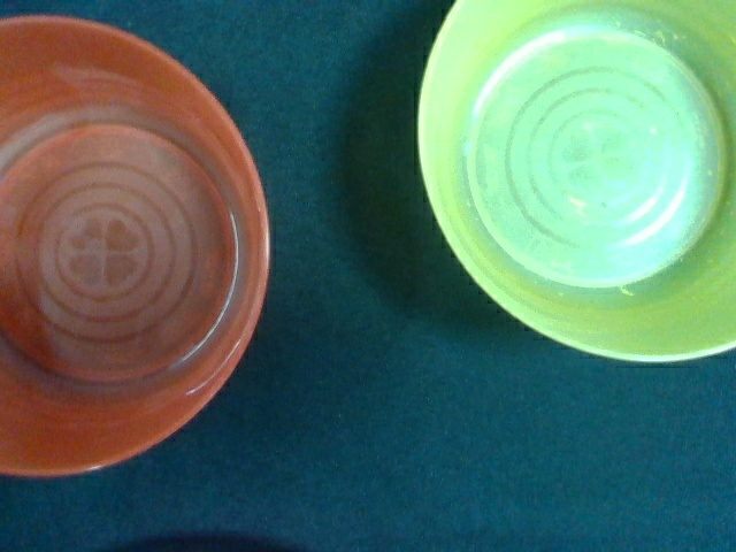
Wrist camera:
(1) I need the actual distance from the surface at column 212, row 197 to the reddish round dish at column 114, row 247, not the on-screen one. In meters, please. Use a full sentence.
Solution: The vector from the surface at column 212, row 197 to the reddish round dish at column 114, row 247 has a length of 0.036 meters.
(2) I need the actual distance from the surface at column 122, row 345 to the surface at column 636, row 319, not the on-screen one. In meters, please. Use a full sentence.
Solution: The vector from the surface at column 122, row 345 to the surface at column 636, row 319 has a length of 0.163 meters.
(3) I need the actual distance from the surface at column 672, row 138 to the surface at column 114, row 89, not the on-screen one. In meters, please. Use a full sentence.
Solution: The vector from the surface at column 672, row 138 to the surface at column 114, row 89 has a length of 0.179 meters.
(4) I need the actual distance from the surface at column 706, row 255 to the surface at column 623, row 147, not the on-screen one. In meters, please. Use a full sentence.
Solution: The vector from the surface at column 706, row 255 to the surface at column 623, row 147 has a length of 0.043 meters.
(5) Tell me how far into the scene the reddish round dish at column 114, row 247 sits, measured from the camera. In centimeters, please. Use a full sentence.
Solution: Measured from the camera, the reddish round dish at column 114, row 247 is 22.9 centimeters away.
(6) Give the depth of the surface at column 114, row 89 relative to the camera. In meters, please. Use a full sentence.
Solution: The depth of the surface at column 114, row 89 is 0.222 meters.
